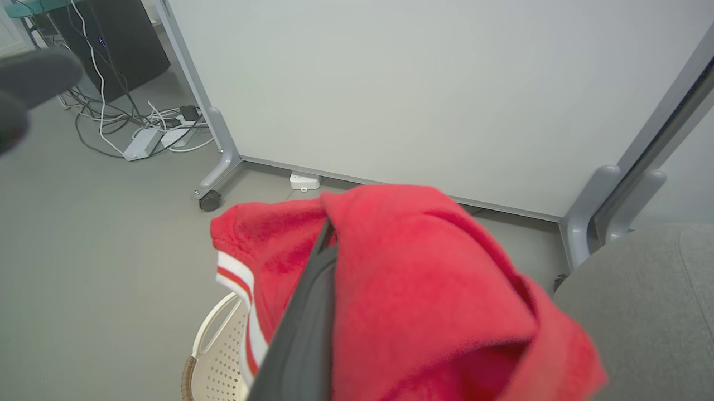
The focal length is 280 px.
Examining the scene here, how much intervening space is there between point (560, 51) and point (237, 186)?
871mm

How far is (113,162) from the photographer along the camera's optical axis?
1036 mm

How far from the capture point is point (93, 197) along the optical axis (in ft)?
2.934

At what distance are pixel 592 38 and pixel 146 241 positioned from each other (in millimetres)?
1061

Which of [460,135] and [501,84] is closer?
[501,84]

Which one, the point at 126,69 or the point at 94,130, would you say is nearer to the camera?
the point at 94,130

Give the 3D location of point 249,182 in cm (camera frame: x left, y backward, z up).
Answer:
(34.4, -89.4, 5.2)

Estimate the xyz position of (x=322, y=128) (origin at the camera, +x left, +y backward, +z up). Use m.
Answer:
(0.080, -0.683, 0.176)

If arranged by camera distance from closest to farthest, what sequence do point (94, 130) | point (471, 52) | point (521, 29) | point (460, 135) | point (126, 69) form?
point (521, 29), point (471, 52), point (460, 135), point (94, 130), point (126, 69)

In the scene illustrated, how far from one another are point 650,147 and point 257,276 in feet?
2.253

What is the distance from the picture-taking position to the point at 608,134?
0.464 meters

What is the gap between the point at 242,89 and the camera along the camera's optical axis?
26.95 inches

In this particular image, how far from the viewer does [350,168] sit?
744mm

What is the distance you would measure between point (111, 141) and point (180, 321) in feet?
3.392

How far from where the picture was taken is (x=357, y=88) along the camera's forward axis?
0.576m

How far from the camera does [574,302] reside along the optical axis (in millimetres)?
375

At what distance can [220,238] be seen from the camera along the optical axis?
0.435ft

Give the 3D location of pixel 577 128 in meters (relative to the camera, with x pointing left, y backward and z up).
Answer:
(-0.404, -0.478, 0.128)

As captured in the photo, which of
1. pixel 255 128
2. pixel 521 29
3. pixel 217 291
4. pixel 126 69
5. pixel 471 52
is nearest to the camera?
pixel 521 29

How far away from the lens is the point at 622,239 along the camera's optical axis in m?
0.347

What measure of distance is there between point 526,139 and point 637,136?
0.578 feet

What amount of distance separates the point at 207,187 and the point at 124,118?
3.071ft

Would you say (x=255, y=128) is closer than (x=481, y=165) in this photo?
No
